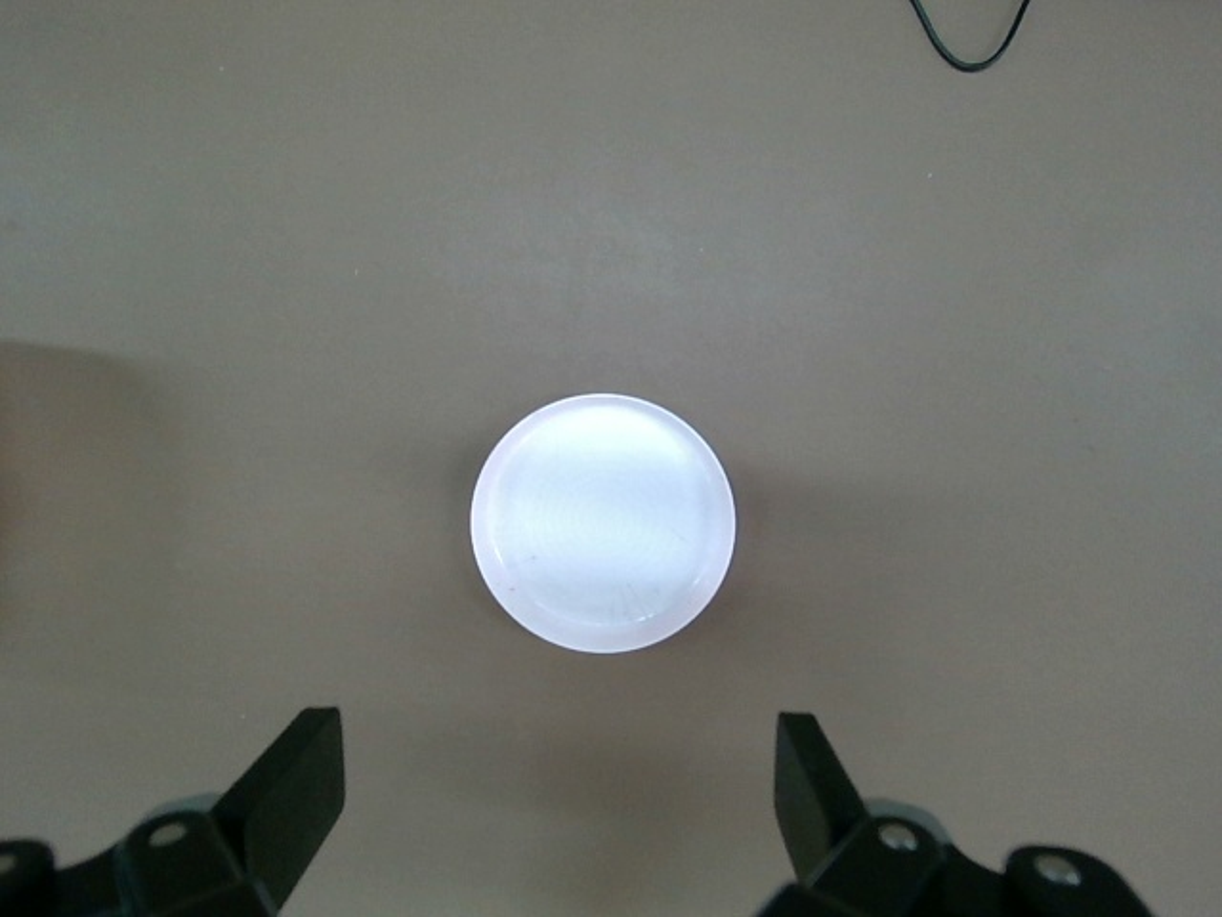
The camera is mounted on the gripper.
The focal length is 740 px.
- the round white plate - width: 18.4 cm.
